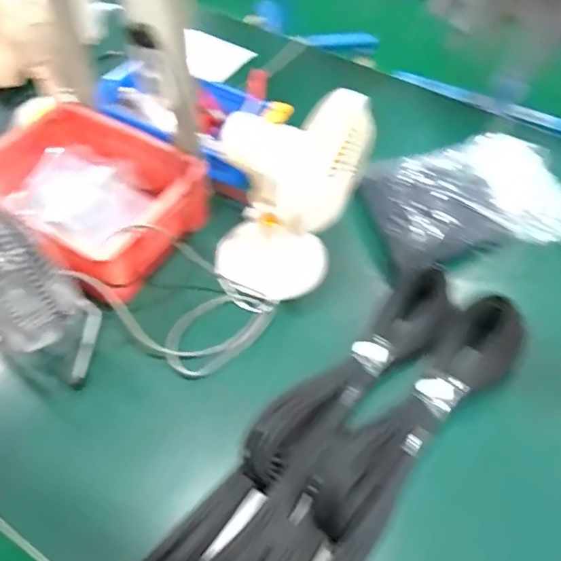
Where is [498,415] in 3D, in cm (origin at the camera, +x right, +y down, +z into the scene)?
(40.0, 24.7, 98.4)

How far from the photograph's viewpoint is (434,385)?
2.459ft

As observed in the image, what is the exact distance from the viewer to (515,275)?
1.005 m

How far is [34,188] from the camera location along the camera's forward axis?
0.972 metres

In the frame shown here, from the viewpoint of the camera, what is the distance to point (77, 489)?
0.812 metres

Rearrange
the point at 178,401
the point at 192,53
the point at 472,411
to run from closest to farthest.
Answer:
the point at 178,401, the point at 472,411, the point at 192,53

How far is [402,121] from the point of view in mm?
1355

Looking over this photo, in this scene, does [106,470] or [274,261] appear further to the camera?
[274,261]

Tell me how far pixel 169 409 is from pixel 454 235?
0.544 meters

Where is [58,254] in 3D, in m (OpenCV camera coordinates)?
(-0.315, -0.037, 0.760)

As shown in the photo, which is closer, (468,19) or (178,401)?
(178,401)

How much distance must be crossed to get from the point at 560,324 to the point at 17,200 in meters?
1.015

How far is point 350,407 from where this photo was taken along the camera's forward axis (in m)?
0.748

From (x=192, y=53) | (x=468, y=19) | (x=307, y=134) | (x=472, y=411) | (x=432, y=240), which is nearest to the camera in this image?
(x=307, y=134)

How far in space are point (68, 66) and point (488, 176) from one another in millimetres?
884

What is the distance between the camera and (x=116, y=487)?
803mm

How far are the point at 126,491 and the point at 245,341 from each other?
0.282 m

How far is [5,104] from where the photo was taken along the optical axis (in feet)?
3.612

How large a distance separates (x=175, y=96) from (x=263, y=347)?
39.3 centimetres

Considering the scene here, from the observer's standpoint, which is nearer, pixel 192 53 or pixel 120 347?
pixel 120 347

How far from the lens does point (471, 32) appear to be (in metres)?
1.681

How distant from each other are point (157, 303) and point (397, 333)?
1.314 feet

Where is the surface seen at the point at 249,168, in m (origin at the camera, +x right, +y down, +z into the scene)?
(-0.044, -0.160, 0.768)
